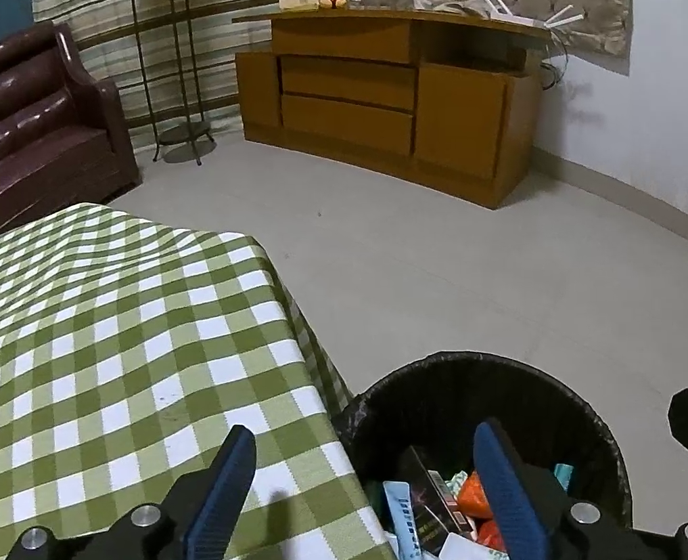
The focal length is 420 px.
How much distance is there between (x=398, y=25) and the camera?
1.17 m

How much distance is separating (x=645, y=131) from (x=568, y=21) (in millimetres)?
553

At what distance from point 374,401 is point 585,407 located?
0.16 m

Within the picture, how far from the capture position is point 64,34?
1483 millimetres

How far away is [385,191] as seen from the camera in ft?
4.94

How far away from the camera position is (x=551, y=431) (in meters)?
0.28

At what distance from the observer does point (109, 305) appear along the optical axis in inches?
8.01

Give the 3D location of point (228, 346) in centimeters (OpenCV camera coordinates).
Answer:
(-5.1, 2.8, 17.7)

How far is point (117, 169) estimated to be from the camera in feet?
5.25

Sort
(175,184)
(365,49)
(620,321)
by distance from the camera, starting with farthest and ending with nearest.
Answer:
(175,184), (365,49), (620,321)

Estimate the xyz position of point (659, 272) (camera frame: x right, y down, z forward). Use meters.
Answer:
(1.086, -0.061, 1.151)

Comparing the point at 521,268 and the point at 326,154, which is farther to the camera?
the point at 326,154

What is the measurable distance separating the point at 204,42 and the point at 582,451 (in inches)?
86.61

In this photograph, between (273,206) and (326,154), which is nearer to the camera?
(273,206)

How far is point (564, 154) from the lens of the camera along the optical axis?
1.56 meters

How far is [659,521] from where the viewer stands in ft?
1.77

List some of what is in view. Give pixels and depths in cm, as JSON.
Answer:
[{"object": "black trash bin", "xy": [569, 399], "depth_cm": 26.9}, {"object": "green checked cloth", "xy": [20, 388], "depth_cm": 16.3}, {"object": "wooden cabinet", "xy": [392, 97], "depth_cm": 137.9}, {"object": "dark box", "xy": [436, 493], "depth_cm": 27.7}, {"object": "plant stand", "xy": [162, 63], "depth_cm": 171.6}, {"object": "blue packet", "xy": [406, 520], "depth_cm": 25.8}]

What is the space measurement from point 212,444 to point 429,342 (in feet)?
2.77
